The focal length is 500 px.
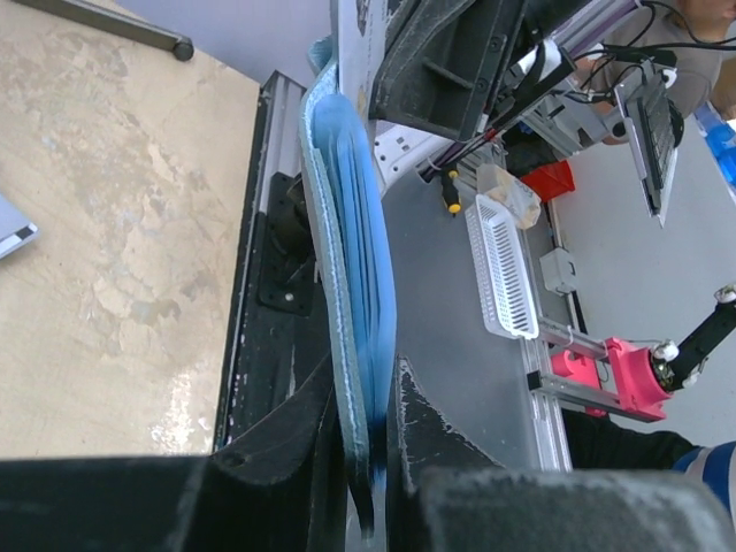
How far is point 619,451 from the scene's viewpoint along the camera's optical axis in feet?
3.315

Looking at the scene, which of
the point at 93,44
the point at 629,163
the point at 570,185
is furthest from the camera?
the point at 570,185

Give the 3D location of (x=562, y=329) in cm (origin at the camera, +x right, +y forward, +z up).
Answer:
(38.0, 93.6, -10.4)

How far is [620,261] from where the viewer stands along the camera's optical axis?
2612 millimetres

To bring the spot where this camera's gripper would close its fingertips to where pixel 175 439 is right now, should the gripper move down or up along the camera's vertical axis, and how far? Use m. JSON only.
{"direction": "down", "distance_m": 0.125}

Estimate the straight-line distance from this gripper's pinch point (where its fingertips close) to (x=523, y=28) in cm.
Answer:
23.4

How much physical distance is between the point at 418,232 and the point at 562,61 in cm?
36.0

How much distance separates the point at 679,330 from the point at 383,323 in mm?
2638

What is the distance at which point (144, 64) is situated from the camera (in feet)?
2.054

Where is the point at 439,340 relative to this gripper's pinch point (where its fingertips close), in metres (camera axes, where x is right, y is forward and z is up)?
(0.107, 0.585, -0.072)

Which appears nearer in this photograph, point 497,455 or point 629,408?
point 497,455

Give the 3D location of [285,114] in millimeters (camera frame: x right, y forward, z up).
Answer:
(-121, 746, 241)

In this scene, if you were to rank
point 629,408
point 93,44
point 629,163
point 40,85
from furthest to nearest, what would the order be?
point 629,163
point 629,408
point 93,44
point 40,85

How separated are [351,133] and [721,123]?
122.97 inches

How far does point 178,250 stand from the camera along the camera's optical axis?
0.546 m

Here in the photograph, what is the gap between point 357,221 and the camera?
9.4 centimetres

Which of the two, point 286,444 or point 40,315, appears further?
point 40,315

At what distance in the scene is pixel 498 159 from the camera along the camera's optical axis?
1097 mm

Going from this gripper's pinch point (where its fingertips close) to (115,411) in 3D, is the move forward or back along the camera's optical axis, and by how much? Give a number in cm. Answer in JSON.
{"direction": "forward", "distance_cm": 29.4}

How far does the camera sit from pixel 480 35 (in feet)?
0.683

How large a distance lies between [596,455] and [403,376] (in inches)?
41.13

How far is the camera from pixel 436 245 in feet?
2.724

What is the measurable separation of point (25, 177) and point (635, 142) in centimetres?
66.9

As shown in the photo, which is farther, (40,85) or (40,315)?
(40,85)

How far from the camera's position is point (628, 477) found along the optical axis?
32mm

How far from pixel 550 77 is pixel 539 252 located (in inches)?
96.55

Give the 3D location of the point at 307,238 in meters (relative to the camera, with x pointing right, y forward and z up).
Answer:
(-0.069, 0.586, 0.044)
